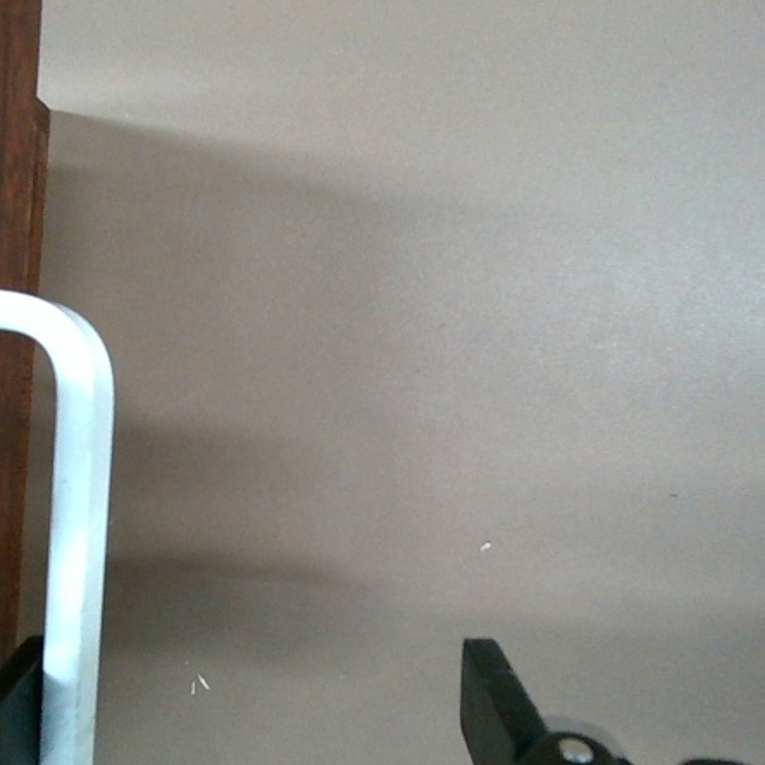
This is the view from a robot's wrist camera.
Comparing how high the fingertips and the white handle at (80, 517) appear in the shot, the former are lower.
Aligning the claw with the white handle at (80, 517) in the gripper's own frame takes 3.3 centimetres to the left and 4.7 centimetres up.
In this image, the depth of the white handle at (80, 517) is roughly 12.9 centimetres.
